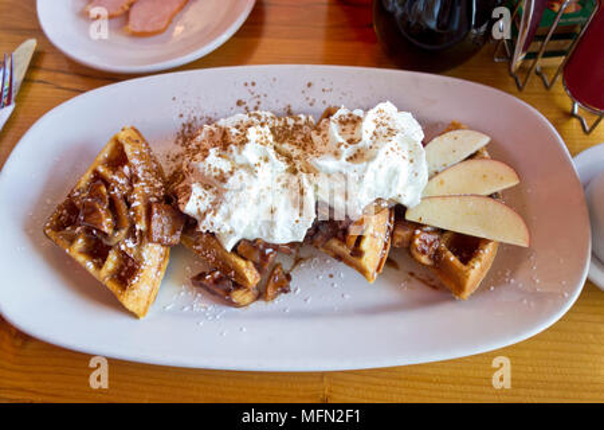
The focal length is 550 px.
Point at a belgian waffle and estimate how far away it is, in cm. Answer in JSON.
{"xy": [120, 221], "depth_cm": 30.6}
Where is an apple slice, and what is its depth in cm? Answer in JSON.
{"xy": [473, 218], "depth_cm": 30.8}
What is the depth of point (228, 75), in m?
0.378
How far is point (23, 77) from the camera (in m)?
0.402
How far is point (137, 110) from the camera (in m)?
0.374
